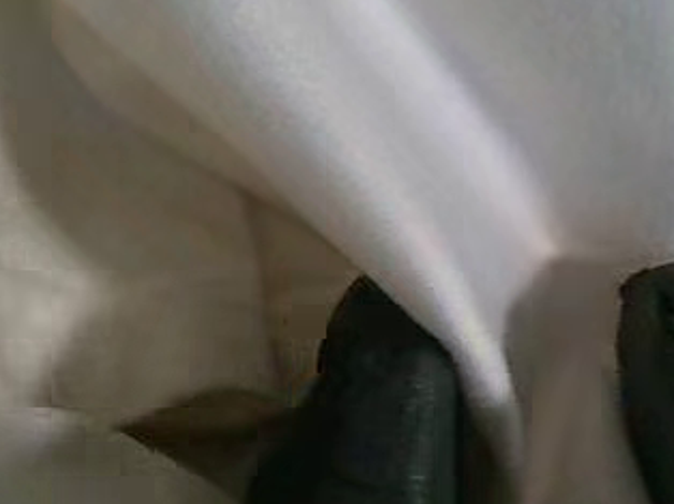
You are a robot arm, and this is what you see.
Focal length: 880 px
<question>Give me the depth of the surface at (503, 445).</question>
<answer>roughly 8.2 centimetres</answer>
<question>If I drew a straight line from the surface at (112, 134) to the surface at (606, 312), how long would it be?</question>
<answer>roughly 5.6 centimetres</answer>
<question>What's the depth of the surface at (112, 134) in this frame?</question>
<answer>roughly 9.8 centimetres</answer>
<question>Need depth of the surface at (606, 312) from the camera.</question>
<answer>roughly 8.7 centimetres</answer>
